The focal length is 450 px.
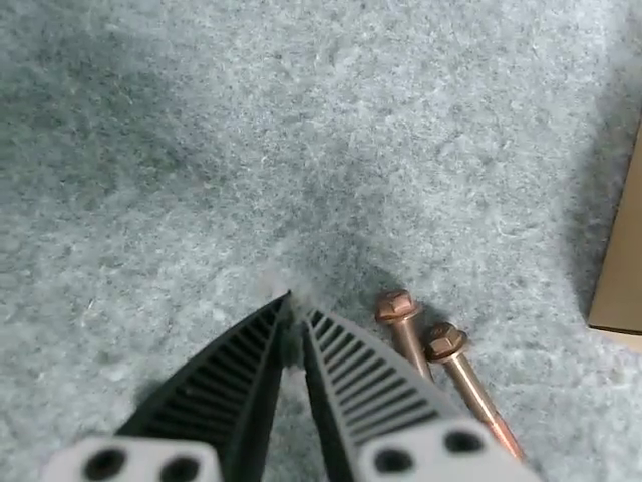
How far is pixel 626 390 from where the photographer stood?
228mm

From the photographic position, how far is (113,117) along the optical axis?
0.600ft

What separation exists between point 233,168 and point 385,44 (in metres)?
0.096

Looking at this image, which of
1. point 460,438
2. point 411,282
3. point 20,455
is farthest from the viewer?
point 411,282

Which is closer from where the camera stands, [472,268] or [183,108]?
[183,108]

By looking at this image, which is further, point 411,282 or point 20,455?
point 411,282

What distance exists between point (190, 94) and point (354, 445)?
163mm

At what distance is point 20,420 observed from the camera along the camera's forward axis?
6.43 inches

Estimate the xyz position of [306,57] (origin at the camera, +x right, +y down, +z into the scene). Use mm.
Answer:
(-7, -83, 206)

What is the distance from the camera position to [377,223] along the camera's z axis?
0.674 feet

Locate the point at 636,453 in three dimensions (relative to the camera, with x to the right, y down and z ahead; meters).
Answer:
(0.159, 0.107, 0.226)

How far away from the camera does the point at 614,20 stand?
254 mm

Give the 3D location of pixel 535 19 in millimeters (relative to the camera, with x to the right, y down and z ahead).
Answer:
(113, -117, 240)

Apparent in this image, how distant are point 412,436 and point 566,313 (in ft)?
0.613

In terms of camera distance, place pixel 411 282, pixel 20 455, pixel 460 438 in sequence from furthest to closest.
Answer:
pixel 411 282
pixel 20 455
pixel 460 438

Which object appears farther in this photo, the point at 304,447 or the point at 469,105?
the point at 469,105

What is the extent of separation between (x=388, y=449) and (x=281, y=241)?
13.1 centimetres

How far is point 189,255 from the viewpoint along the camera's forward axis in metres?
0.184

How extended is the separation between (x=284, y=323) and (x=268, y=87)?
124 millimetres

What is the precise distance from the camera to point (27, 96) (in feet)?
0.578

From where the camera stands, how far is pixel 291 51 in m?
0.204

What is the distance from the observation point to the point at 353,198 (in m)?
0.204

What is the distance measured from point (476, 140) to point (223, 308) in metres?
0.145
